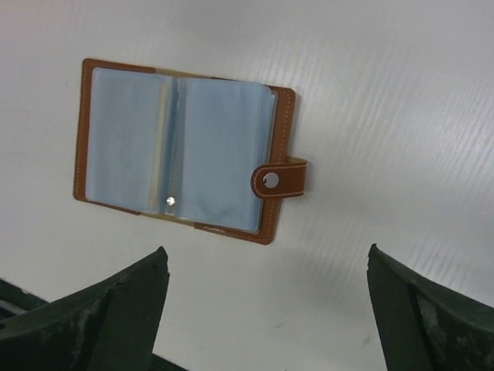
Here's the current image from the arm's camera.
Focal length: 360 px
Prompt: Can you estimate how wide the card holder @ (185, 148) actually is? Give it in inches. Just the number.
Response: 3.9

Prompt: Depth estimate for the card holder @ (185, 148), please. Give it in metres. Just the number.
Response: 0.240

